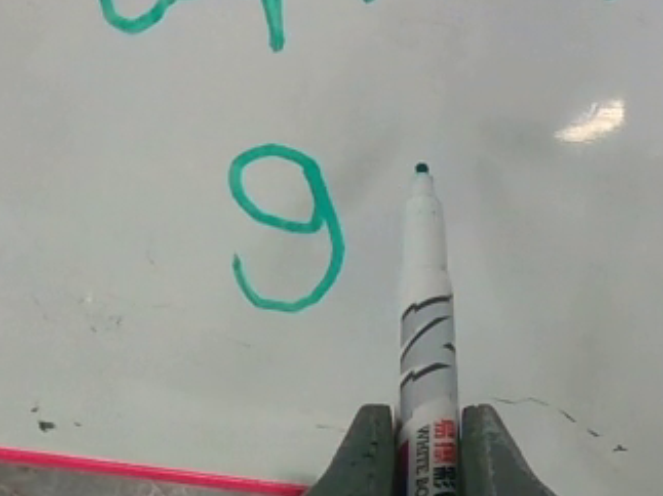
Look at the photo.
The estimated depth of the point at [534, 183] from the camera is 205 mm.
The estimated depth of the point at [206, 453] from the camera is 287 mm.
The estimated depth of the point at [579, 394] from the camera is 237 mm.
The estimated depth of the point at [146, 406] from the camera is 280 mm.
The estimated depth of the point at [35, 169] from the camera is 238 mm.
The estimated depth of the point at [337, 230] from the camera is 226 mm.
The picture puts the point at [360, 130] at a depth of 209 mm.
